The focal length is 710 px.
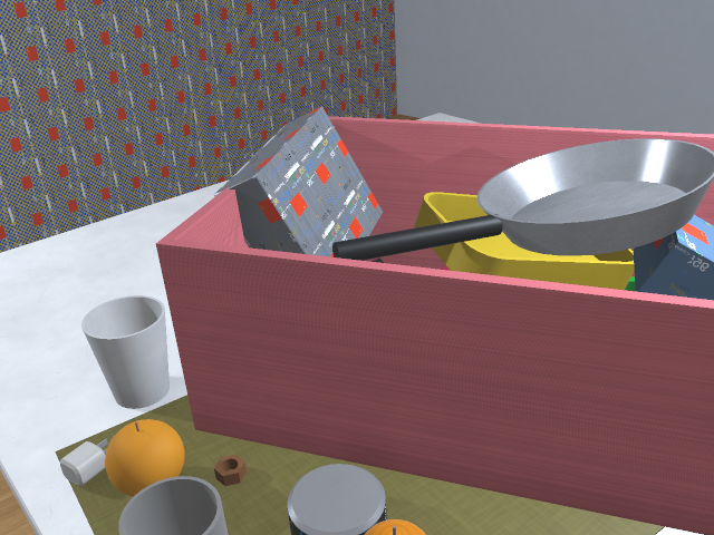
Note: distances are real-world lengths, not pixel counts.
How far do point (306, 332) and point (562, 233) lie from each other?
25.5cm

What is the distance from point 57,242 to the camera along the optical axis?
3.861 ft

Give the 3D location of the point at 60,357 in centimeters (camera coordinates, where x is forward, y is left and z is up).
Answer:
(88.0, 36.9, -11.2)

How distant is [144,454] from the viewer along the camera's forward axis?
2.074 ft

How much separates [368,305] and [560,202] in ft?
1.065

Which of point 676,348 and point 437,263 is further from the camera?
point 437,263

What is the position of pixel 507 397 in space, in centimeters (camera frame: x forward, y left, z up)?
(59.4, -12.6, -10.9)

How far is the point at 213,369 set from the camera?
693 mm

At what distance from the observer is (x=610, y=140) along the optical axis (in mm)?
829

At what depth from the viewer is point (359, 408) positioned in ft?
2.146

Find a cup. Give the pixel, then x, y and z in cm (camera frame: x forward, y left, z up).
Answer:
(134, 353), at (74.0, 23.3, -9.1)

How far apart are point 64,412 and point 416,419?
1.334 feet

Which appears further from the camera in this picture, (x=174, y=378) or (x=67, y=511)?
(x=174, y=378)

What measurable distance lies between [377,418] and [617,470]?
211 mm

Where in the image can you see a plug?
(84, 463)

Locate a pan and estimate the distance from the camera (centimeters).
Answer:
[571, 197], 81.0 centimeters

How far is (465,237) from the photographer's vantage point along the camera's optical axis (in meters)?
0.697

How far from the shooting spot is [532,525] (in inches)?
24.11

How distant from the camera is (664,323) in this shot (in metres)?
0.516

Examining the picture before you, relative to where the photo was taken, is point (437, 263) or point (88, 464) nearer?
point (88, 464)

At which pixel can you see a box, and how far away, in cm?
(304, 191), 79.7 cm
